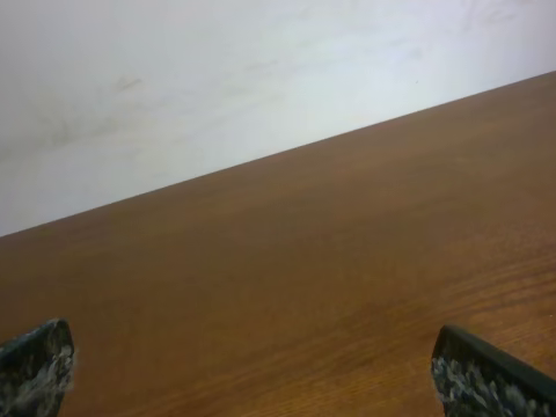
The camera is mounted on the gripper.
The range from the camera to the spot at pixel (14, 380) is 2.7in.
Along the camera's viewing axis, the spot at pixel (87, 282) is 17.1in out.
Seen from the camera, the spot at pixel (490, 282) lies at a depth of 12.5in.
The spot at pixel (514, 290) has a depth from the camera of 12.0in.
The spot at pixel (87, 282) and the spot at pixel (60, 308) sit about 1.7in from each other.
Relative to the camera, the spot at pixel (60, 308) sits at a depth of 15.8in.
